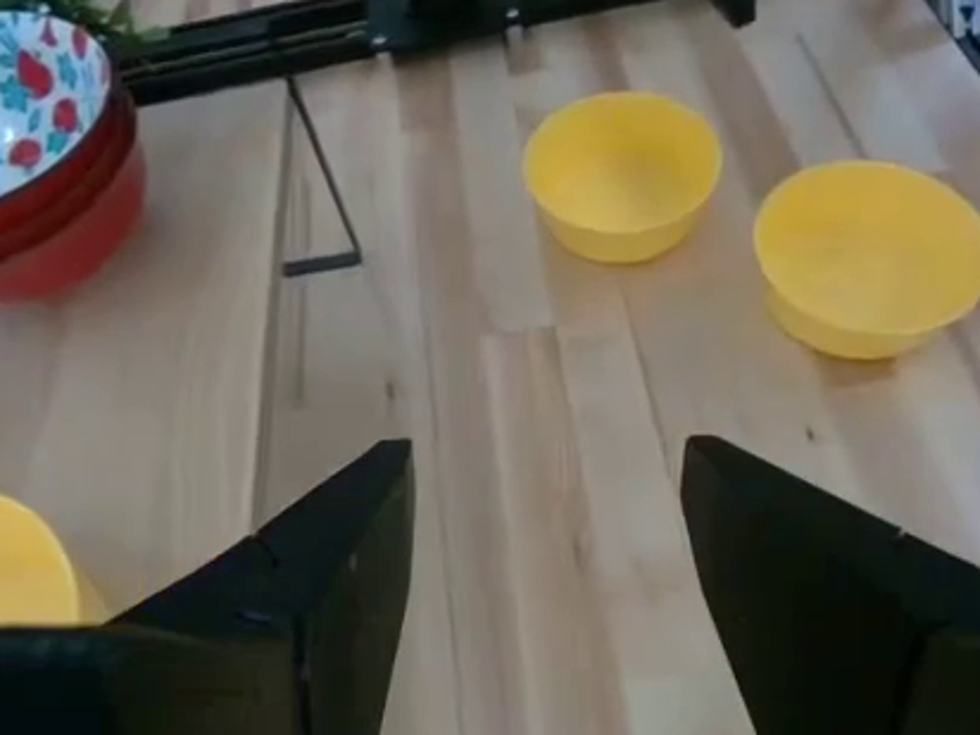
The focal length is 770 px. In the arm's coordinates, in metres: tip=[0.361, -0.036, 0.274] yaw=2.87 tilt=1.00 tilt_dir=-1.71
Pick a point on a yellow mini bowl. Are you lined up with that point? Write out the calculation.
Yellow mini bowl: at (619, 158)
Spot straight below the gripper: below the picture
Error right in the picture ≈ 0.027 m
Error up in the picture ≈ 0.355 m
Picture right, in the arm's axes = (cos(yaw), sin(yaw)) = (cos(2.87), sin(2.87)) = (-0.963, 0.268)
Picture up, in the arm's axes = (-sin(yaw), cos(yaw)) = (-0.268, -0.963)
Move = error right × picture right + error up × picture up = 0.027 × (-0.963, 0.268) + 0.355 × (-0.268, -0.963) = (-0.121, -0.335) m
Target = tip + move = (0.361, -0.036) + (-0.121, -0.335) = (0.240, -0.371) m
Length of the move = √((-0.121)² + (-0.335)²) = 0.356 m
Lined up (within 0.02 m)? 0.356 ≥ 0.02, so no
